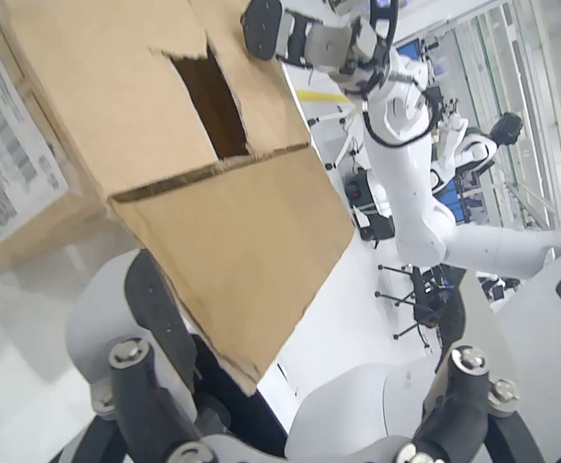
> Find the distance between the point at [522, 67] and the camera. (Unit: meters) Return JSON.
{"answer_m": 5.058}
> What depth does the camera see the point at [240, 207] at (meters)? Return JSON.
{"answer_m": 0.225}
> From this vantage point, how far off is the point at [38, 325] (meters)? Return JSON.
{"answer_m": 0.246}
